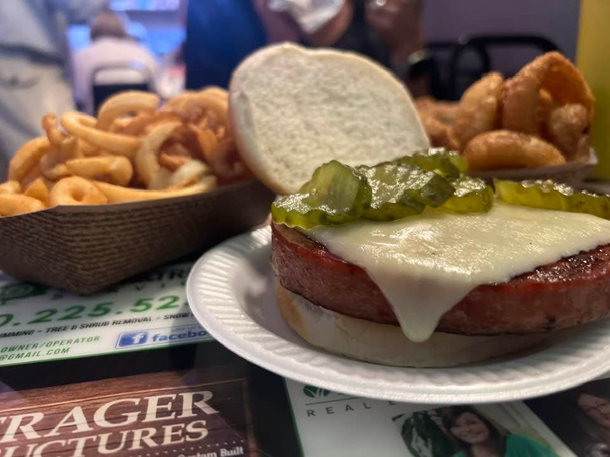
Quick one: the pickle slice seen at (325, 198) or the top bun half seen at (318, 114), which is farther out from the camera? top bun half
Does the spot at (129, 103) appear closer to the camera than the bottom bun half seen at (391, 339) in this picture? No.
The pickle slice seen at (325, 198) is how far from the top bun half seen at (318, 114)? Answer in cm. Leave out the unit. 12.4
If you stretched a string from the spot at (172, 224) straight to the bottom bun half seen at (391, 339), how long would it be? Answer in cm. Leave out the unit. 12.4
